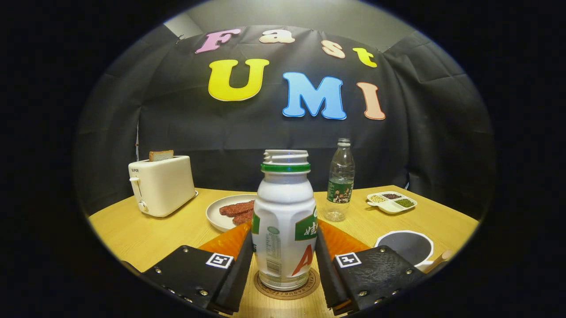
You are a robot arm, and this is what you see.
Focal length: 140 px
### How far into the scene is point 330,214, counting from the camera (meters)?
approximately 0.318 m

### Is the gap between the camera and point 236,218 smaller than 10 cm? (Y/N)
N

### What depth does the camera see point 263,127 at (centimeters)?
approximately 62.6 cm

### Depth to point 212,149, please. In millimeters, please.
approximately 588 mm

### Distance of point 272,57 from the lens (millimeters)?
approximately 579 mm

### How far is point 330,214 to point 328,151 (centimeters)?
approximately 44.7 cm

